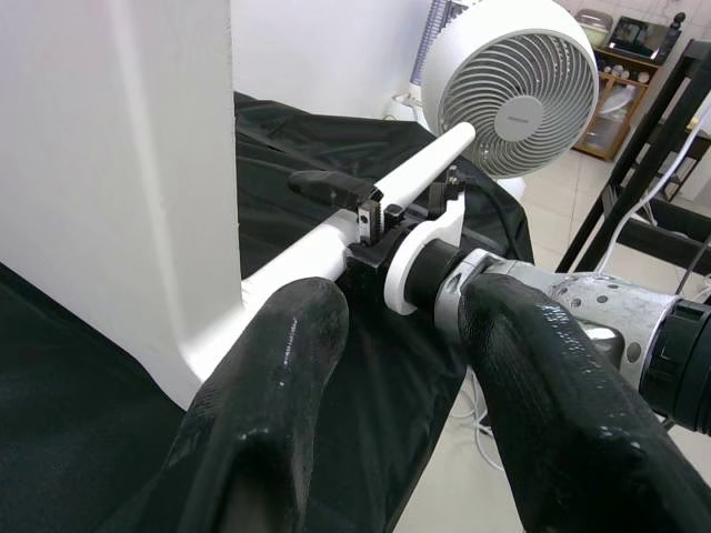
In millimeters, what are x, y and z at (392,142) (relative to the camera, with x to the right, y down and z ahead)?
(41, -154, 565)

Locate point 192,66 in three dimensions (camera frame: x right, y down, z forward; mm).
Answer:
(-49, -59, 132)

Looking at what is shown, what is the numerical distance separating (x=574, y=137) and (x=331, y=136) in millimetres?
360

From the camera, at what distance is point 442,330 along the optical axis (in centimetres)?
28.3

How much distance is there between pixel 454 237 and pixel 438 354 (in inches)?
3.27

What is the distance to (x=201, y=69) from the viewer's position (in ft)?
0.44

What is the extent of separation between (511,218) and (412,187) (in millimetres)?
192

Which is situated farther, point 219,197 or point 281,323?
point 219,197

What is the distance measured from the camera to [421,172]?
35.4cm

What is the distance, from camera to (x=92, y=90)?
0.13 m

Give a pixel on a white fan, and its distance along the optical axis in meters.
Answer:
(523, 93), 0.606 meters

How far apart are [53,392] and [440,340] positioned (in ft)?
0.72

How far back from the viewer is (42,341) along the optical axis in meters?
0.24

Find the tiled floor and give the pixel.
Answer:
(578, 189)

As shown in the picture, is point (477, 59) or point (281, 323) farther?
point (477, 59)

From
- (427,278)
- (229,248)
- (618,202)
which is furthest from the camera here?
(618,202)

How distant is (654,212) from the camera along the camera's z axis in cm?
81.7

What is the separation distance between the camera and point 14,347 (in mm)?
232

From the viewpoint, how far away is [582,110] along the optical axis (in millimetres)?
621
